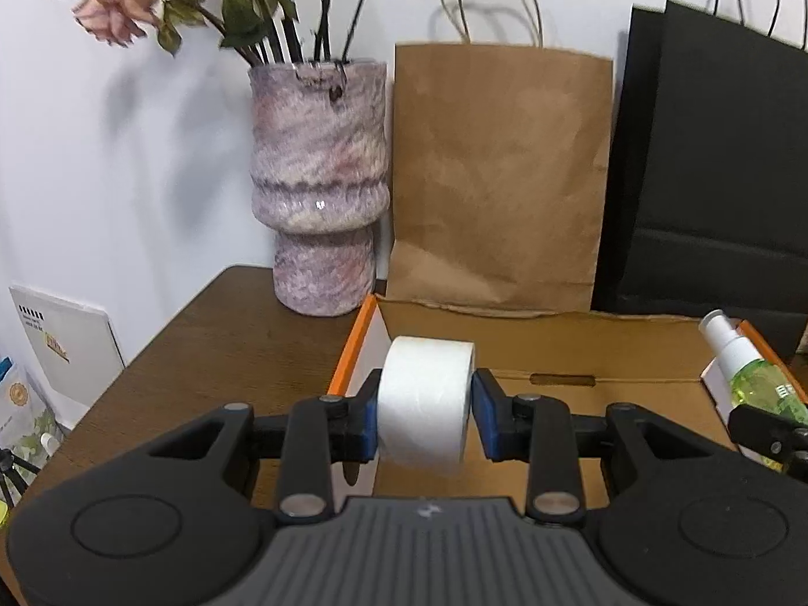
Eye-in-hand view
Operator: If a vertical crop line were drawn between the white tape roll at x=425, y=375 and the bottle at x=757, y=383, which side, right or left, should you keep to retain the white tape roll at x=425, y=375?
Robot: left
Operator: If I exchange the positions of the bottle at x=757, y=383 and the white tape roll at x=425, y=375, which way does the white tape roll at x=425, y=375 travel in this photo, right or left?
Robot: right
